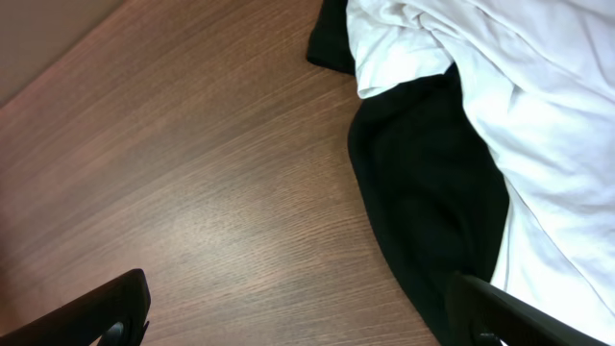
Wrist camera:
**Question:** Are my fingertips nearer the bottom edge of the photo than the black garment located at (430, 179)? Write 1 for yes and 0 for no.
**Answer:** 1.

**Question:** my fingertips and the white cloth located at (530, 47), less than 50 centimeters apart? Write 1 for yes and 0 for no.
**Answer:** 1

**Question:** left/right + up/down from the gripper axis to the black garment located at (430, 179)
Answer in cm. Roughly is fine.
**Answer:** Shift 9 centimeters right and 3 centimeters down.

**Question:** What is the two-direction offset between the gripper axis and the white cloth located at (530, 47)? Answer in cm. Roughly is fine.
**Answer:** Move the gripper 15 centimeters right and 6 centimeters up.

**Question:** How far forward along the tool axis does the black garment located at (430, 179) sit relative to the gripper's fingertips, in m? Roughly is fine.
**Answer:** Around 0.14 meters to go.

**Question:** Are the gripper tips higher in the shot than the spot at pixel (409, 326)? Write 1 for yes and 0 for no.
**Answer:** 1.

